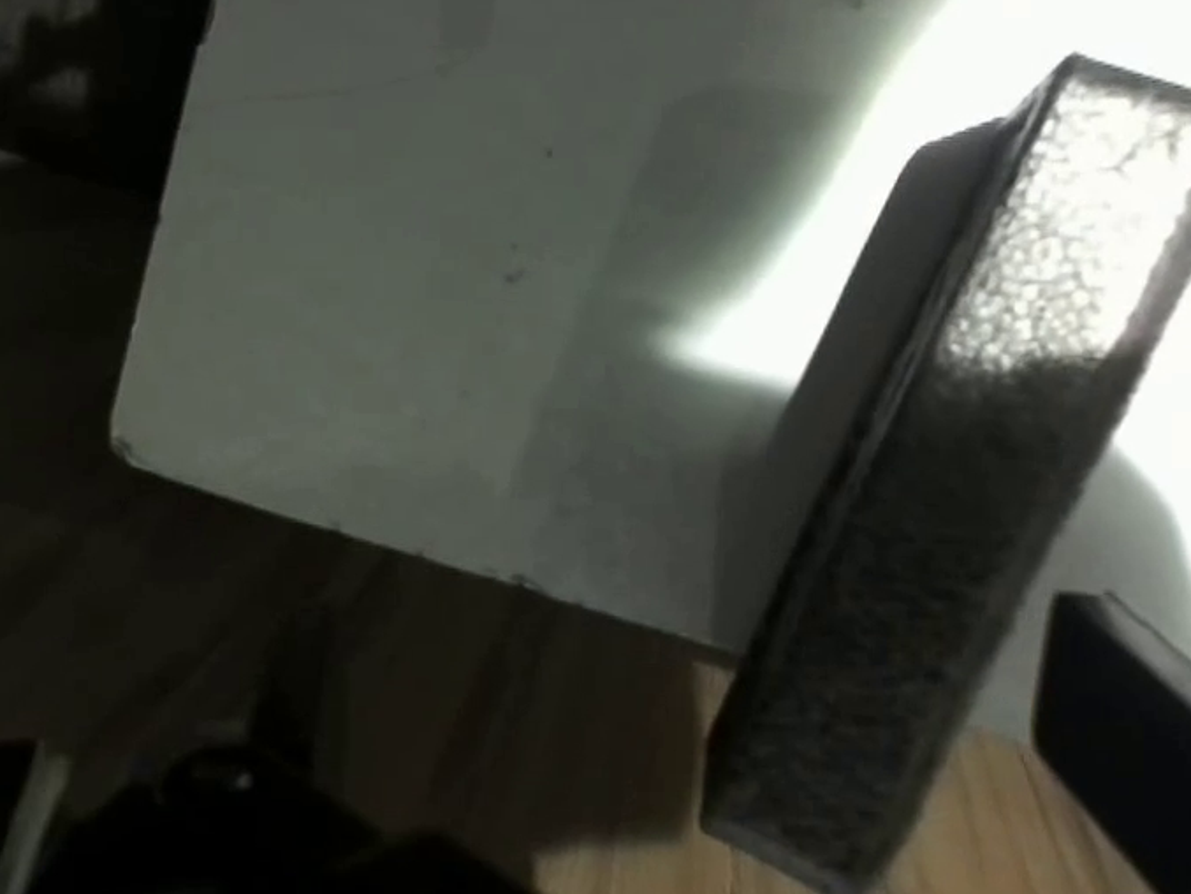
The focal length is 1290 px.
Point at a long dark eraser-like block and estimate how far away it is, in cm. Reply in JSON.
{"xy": [980, 433], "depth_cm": 19.7}
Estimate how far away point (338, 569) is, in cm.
62.2
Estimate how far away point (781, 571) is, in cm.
23.1
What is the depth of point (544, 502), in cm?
24.2
